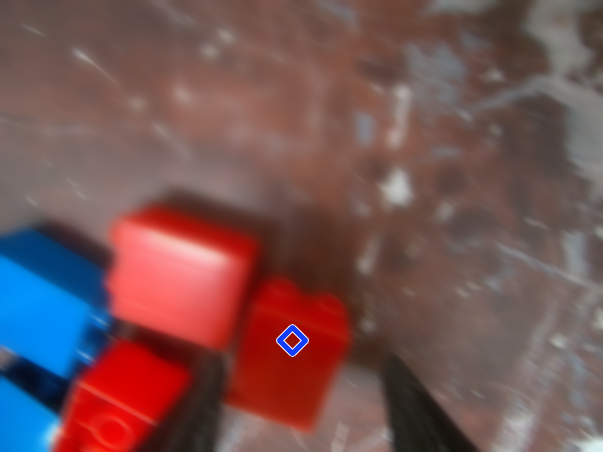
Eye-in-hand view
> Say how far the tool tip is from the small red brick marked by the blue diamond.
Around 0.8in
